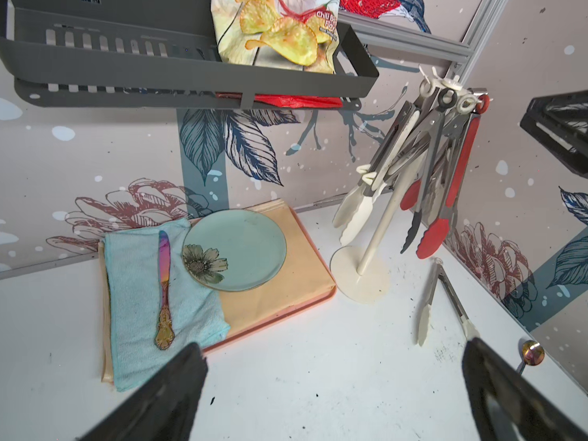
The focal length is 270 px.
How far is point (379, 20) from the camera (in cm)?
49.3
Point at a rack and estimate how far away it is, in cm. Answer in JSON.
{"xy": [114, 42], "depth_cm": 29.8}
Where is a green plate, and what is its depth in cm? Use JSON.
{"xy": [235, 244], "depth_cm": 55.8}
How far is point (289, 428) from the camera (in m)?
0.38
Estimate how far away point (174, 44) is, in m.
0.33
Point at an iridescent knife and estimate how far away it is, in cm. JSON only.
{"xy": [164, 338], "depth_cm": 40.2}
